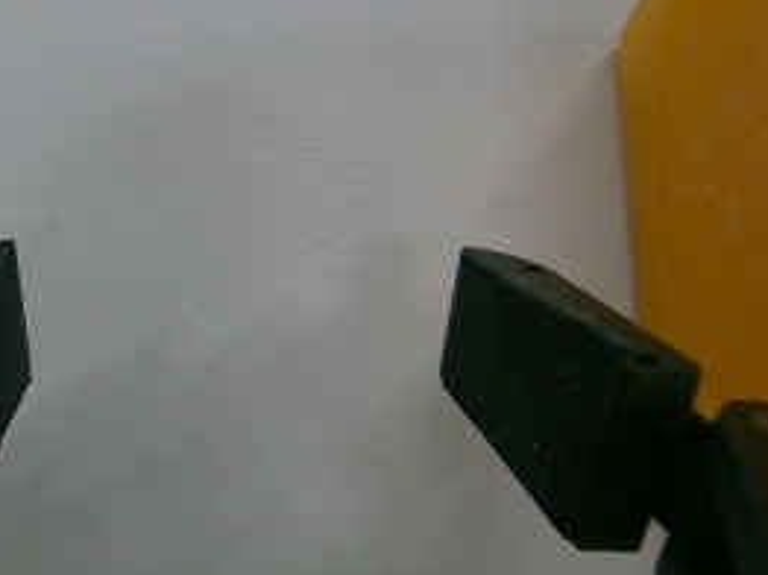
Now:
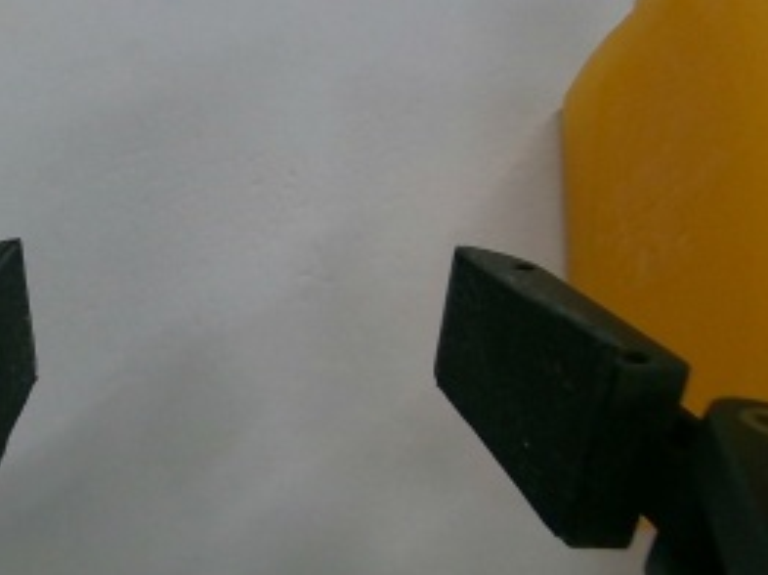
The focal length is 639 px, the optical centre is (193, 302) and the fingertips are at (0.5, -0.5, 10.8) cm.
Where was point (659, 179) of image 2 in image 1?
[743, 112]
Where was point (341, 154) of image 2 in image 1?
[362, 112]
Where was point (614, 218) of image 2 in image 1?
[691, 162]
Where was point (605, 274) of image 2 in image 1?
[680, 230]
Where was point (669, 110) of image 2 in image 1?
[754, 27]
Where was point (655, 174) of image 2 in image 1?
[737, 107]
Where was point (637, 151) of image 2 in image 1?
[713, 82]
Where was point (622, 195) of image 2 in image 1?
[696, 136]
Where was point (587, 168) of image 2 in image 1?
[650, 111]
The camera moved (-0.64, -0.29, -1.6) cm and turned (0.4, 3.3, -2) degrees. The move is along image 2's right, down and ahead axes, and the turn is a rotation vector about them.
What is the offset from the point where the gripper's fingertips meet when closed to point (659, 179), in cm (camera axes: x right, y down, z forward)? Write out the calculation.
Match in image 1: (743, 112)
Lens distortion: small
Corrected for the turn = (743, 112) rotated by (-0.4, -3.3, 2) degrees = (687, 143)
Disparity in y = 143 - 179 = -36 px
Pixels from centre = 143 - 302 = -159 px
Depth = (focal length * move down - pixels from centre * move ahead) / disparity = (639 * (-0.29) - (-159) * (-1.6)) / (-36) = (-185.31 - 254.4) / (-36) = -439.71 / (-36) = 12.2 cm
Right of the camera = (x - centre x) * depth / focal length = (659 - 193) * 12.2 / 639 = 8.9 cm
Down from the camera = (y - centre y) * depth / focal length = (179 - 302) * 12.2 / 639 = -2.3 cm
From the fingertips = (right, down, depth) - fingertips = (8.9, -2.3, 12.2) - (0.5, -0.5, 10.8) = (8.4, -1.8, 1.4) cm
Between the fingers? no
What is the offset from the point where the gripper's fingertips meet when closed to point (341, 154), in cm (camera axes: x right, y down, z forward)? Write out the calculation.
Match in image 1: (362, 112)
Lens distortion: small
Corrected for the turn = (362, 112) rotated by (-0.4, -3.3, 2) degrees = (329, 125)
Disparity in y = 125 - 154 = -29 px
Pixels from centre = 125 - 302 = -177 px
Depth = (focal length * move down - pixels from centre * move ahead) / disparity = (639 * (-0.29) - (-177) * (-1.6)) / (-29) = (-185.31 - 283.2) / (-29) = -468.51 / (-29) = 16.2 cm
Right of the camera = (x - centre x) * depth / focal length = (341 - 193) * 16.2 / 639 = 3.8 cm
Down from the camera = (y - centre y) * depth / focal length = (154 - 302) * 16.2 / 639 = -3.8 cm
From the fingertips = (right, down, depth) - fingertips = (3.8, -3.8, 16.2) - (0.5, -0.5, 10.8) = (3.3, -3.3, 5.4) cm
Between the fingers? no
